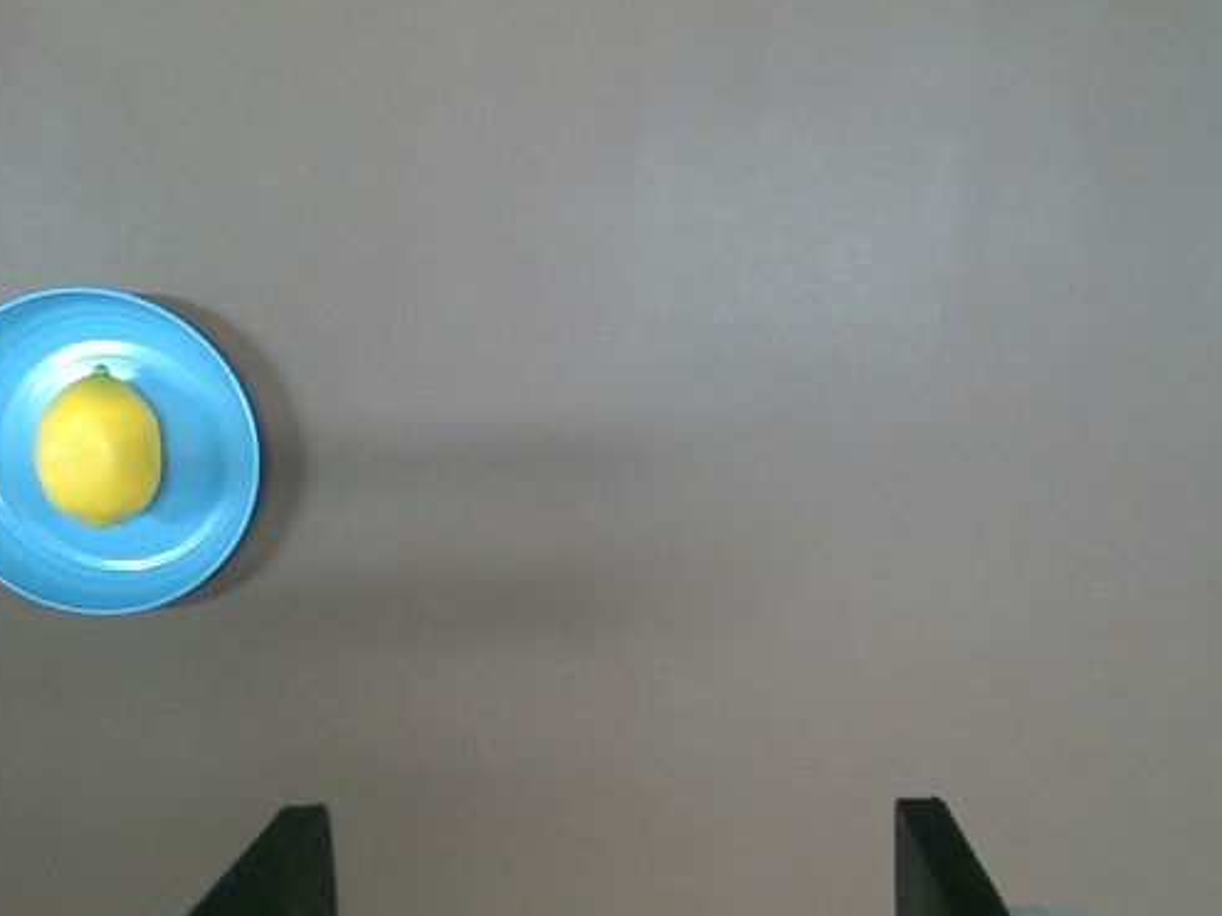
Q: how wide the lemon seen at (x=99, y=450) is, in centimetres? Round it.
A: 7 centimetres
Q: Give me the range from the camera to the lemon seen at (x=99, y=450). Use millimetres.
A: 532 millimetres
